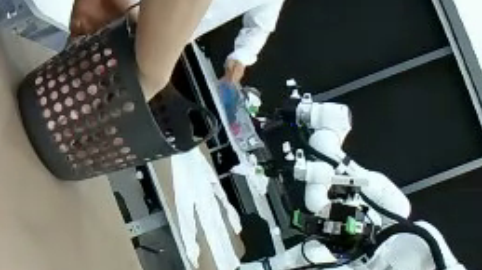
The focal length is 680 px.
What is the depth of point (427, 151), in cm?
414.0
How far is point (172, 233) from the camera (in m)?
2.045
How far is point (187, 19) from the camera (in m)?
0.831
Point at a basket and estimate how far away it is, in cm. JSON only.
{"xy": [92, 125], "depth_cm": 96.8}
